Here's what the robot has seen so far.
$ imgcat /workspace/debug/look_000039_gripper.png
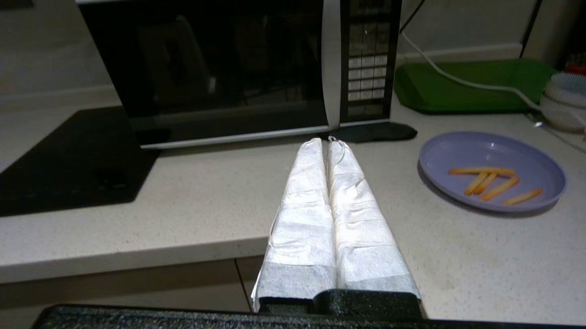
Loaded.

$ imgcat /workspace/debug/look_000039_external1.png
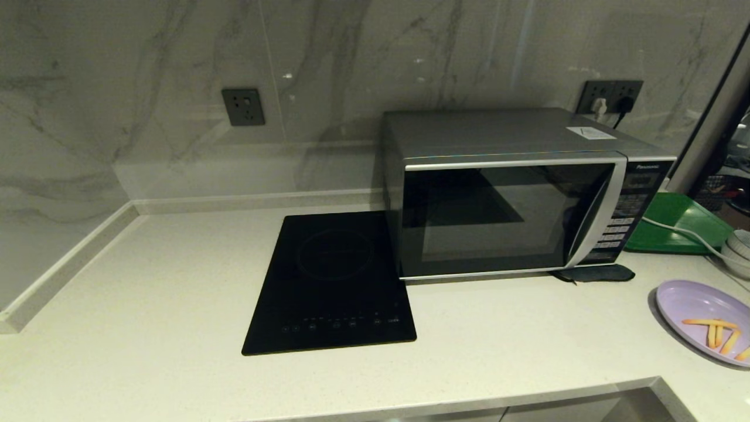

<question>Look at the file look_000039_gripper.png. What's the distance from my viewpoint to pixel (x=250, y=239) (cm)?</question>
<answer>40.2</answer>
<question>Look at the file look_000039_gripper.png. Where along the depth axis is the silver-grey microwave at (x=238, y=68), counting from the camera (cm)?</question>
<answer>49.1</answer>
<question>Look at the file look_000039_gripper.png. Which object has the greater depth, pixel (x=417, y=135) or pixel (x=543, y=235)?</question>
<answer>pixel (x=417, y=135)</answer>
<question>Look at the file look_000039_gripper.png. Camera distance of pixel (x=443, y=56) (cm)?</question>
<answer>86.1</answer>
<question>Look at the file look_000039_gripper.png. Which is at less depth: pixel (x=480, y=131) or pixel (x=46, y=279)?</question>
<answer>pixel (x=46, y=279)</answer>
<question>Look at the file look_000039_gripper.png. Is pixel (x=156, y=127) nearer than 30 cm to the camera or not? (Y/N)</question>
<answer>N</answer>
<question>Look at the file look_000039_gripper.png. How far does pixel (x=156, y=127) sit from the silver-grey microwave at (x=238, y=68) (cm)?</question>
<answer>19.4</answer>
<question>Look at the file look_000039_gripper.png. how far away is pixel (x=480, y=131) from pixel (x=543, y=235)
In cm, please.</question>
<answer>21.6</answer>
